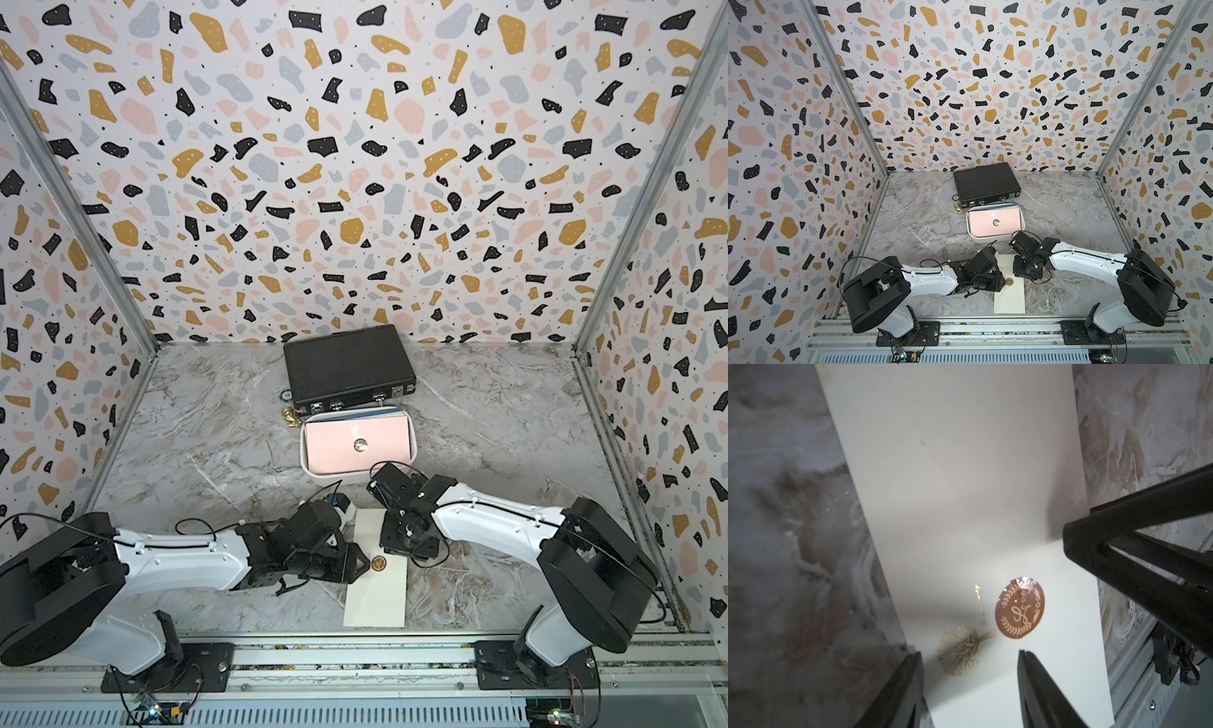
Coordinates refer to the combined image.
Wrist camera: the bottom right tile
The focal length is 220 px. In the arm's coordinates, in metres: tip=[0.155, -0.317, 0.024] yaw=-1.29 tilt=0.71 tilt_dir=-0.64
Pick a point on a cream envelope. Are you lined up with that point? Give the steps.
Cream envelope: pixel (959, 467)
Going straight down, the gripper lands at: (955, 649)
Offset right in the image ≈ 0.001 m
Offset up in the image ≈ 0.079 m
Image right, in the arm's axes = (cos(yaw), sin(yaw)) = (cos(-1.29), sin(-1.29)) = (0.277, -0.961)
Image up, in the arm's axes = (-sin(yaw), cos(yaw)) = (0.961, 0.277)
Move = offset right * image right + offset up * image up = 0.001 * (0.277, -0.961) + 0.079 * (0.961, 0.277) = (0.076, 0.021) m
Goal = tip + move = (0.155, -0.317) + (0.076, 0.021) = (0.231, -0.296) m
Distance to move = sqrt(0.076^2 + 0.021^2) = 0.079 m
Lined up (within 0.02 m)? 0.079 >= 0.02, so no
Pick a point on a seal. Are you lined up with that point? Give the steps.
Seal: pixel (1021, 607)
Going straight down, the gripper lands at: (955, 649)
Offset right in the image ≈ 0.041 m
Offset up in the image ≈ 0.011 m
Image right, in the arm's axes = (cos(yaw), sin(yaw)) = (cos(-1.29), sin(-1.29)) = (0.277, -0.961)
Image up, in the arm's axes = (-sin(yaw), cos(yaw)) = (0.961, 0.277)
Move = offset right * image right + offset up * image up = 0.041 * (0.277, -0.961) + 0.011 * (0.961, 0.277) = (0.022, -0.036) m
Goal = tip + move = (0.155, -0.317) + (0.022, -0.036) = (0.177, -0.353) m
Distance to move = sqrt(0.022^2 + (-0.036)^2) = 0.042 m
Lined up (within 0.02 m)? 0.042 >= 0.02, so no
